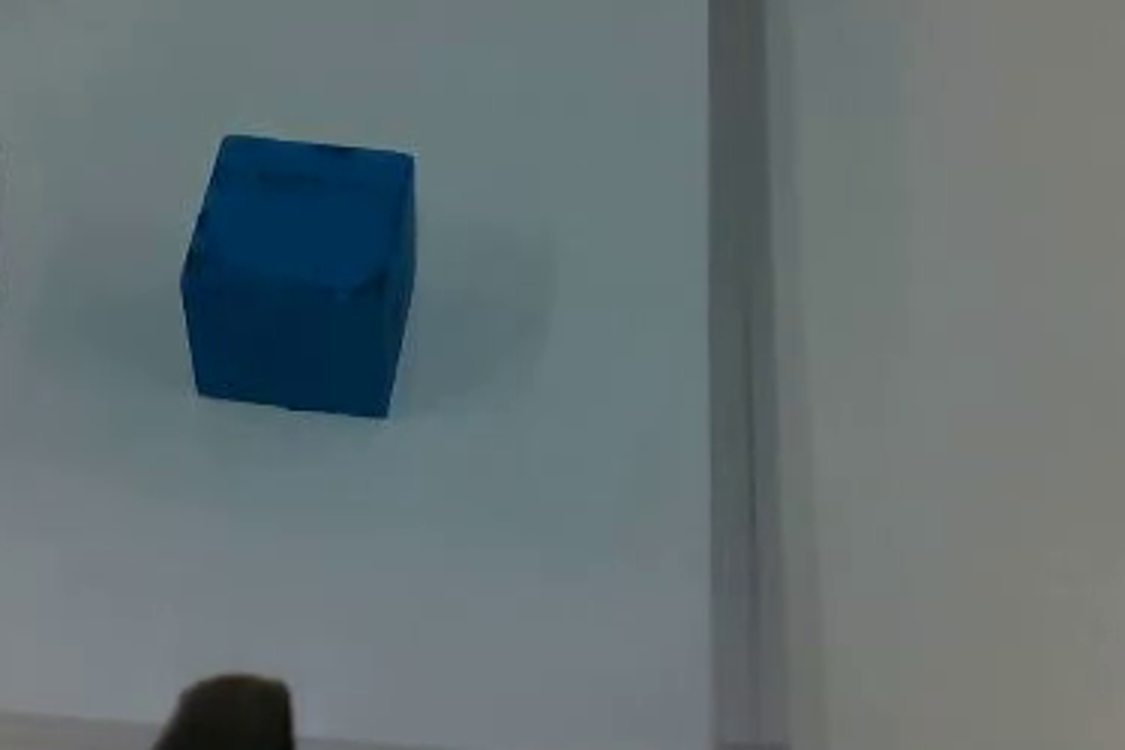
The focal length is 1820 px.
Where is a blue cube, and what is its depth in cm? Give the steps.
Position in the image: (298, 277)
Opposite edges: (283, 406), (312, 146)
Apparent size = sqrt((312 - 283)**2 + (406 - 146)**2) = 262 px
Physical size ~ 6.6 cm
Depth = focal length * physical size / apparent size = 1820 * 6.6 / 262 = 45.8 cm
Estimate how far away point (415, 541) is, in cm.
43.9
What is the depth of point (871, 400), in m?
0.47
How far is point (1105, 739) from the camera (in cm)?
40.5
